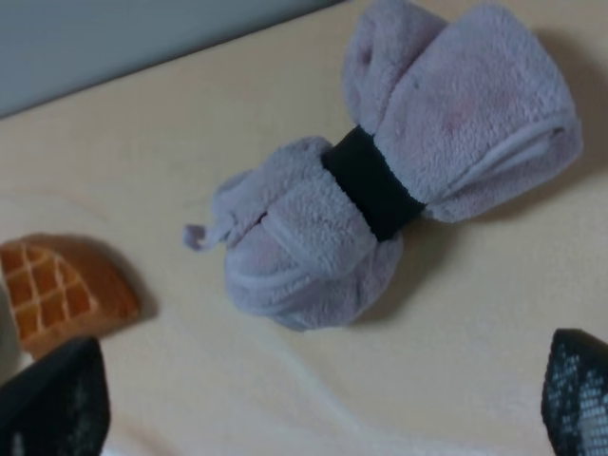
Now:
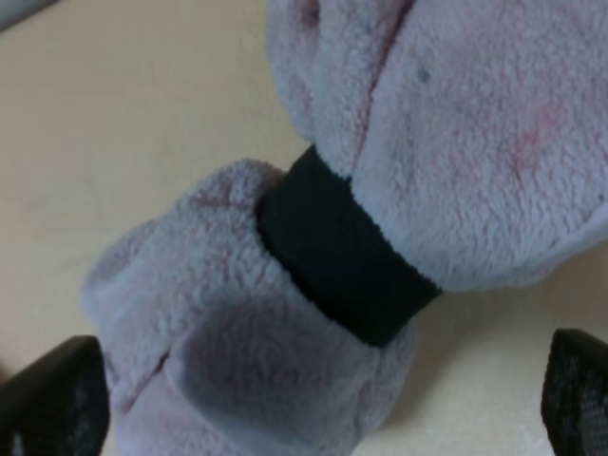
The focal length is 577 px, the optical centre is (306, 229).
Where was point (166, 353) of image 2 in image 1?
[264, 213]
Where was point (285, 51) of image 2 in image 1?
[351, 74]
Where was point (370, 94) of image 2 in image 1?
[390, 93]
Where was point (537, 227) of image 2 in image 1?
[458, 157]
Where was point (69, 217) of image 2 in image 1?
[202, 175]
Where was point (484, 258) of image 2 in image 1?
[433, 175]
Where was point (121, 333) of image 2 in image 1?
[241, 202]
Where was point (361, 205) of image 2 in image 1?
[377, 147]
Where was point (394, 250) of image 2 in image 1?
[390, 169]
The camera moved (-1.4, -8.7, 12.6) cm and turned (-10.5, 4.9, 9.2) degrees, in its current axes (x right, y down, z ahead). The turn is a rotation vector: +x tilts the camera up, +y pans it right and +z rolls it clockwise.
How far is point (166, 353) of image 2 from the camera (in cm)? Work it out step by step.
Match in image 1: (264, 213)
Lens distortion: small
With the camera's turn undone = (264, 213) rotated by (10.5, -4.9, -9.2) degrees = (202, 116)
Disparity in y = 116 - 353 = -237 px
Pixels from centre = 116 - 229 = -113 px
Depth = (focal length · move down - pixels from centre · move ahead) / disparity = (577 · (-8.7) - (-113) · 12.6) / (-237) = (-5019.9 - (-1423.8)) / (-237) = -3596.1 / (-237) = 15.2 cm
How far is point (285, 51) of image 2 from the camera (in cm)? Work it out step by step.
Match in image 1: (351, 74)
Lens distortion: small
With the camera's turn undone = (351, 74) rotated by (10.5, -4.9, -9.2) degrees = (267, -48)
Disparity in y = -48 - 51 = -99 px
Pixels from centre = -48 - 229 = -277 px
Depth = (focal length · move down - pixels from centre · move ahead) / disparity = (577 · (-8.7) - (-277) · 12.6) / (-99) = (-5019.9 - (-3490.2)) / (-99) = -1529.7 / (-99) = 15.5 cm
